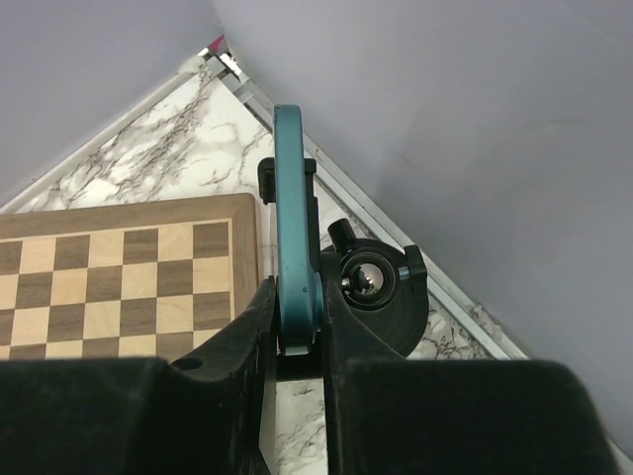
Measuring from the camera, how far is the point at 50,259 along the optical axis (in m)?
0.33

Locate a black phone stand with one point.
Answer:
(381, 287)

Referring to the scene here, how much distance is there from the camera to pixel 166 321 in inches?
12.40

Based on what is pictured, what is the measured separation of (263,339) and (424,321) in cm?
24.4

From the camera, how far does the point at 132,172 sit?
14.86 inches

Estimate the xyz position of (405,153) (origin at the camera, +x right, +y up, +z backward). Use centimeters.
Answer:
(6.3, 6.2, -28.3)

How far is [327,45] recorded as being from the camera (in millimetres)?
264

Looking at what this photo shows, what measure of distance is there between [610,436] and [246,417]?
0.38 m

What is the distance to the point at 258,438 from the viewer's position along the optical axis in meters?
0.08

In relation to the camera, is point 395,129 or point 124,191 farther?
point 124,191

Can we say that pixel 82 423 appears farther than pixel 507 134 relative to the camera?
No

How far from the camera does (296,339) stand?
109mm

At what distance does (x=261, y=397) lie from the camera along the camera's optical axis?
82mm

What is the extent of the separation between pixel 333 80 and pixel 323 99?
3.6cm

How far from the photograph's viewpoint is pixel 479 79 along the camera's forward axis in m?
0.18

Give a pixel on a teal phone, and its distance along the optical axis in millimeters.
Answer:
(295, 228), 109 millimeters

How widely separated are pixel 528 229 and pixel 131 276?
30.1 centimetres

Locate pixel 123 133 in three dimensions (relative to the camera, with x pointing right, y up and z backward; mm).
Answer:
(-198, 108, -389)

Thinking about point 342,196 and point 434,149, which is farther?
point 342,196
